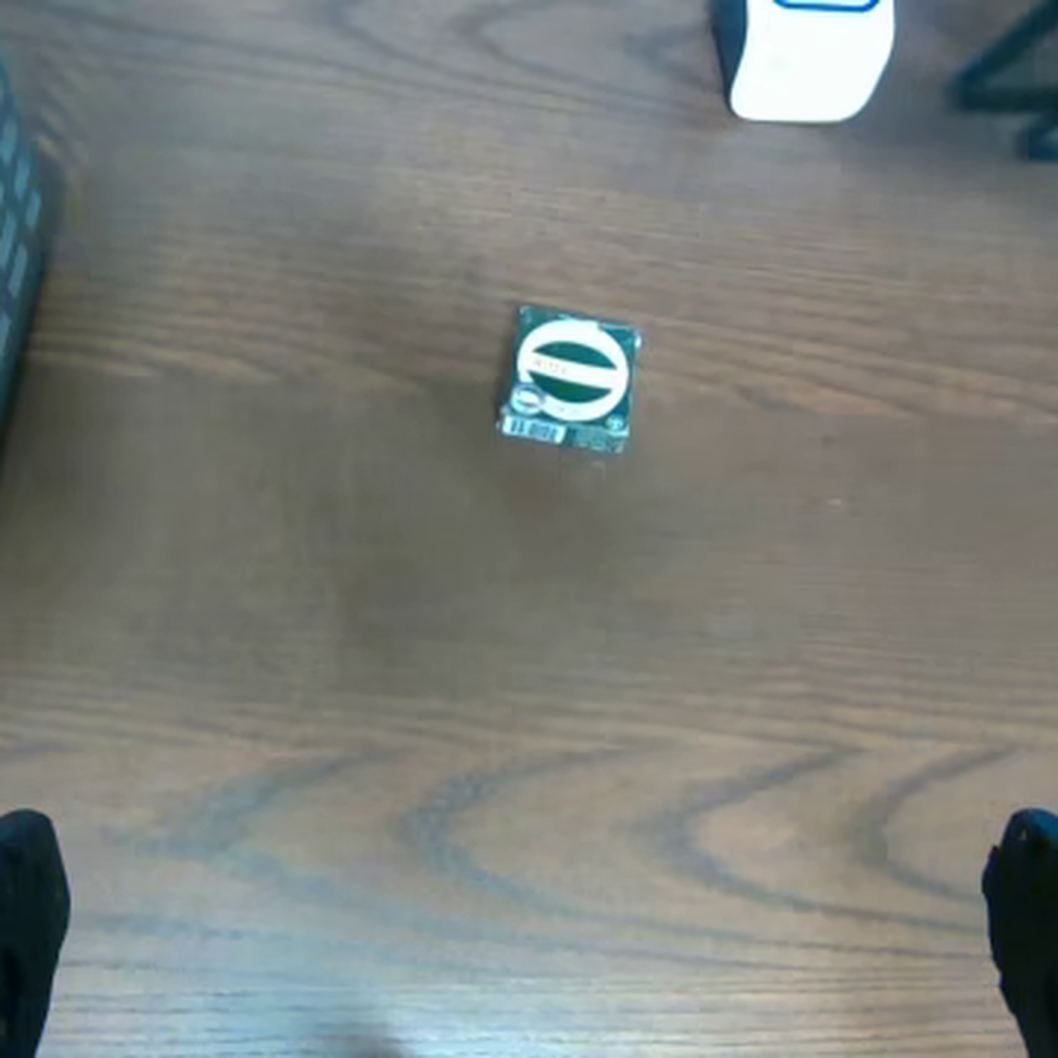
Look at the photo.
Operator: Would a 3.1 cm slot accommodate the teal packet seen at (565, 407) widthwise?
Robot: No
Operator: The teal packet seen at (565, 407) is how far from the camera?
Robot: Depth: 47.6 cm.
